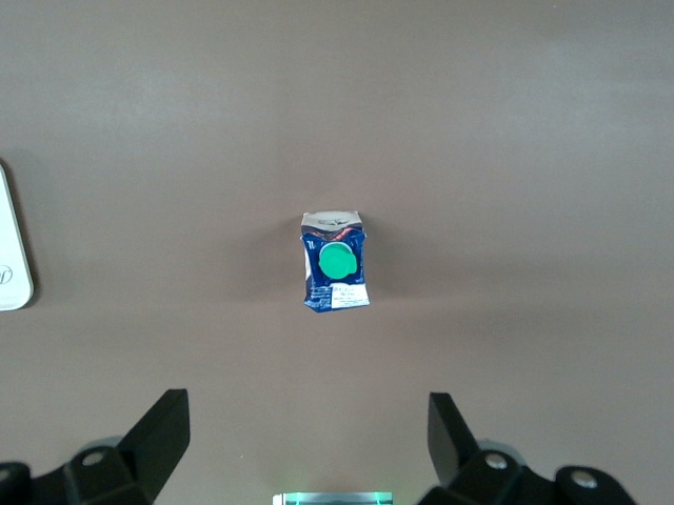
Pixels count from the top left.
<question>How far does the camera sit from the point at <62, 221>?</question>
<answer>55.8 centimeters.</answer>
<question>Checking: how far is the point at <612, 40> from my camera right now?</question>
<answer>52.6 centimeters.</answer>
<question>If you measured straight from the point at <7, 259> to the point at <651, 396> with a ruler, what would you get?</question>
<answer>98.7 centimeters.</answer>
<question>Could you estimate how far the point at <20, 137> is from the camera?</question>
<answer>53.2 centimeters.</answer>
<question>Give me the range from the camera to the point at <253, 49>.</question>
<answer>51.7 centimeters.</answer>
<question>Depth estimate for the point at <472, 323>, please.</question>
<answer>60.6 centimeters.</answer>
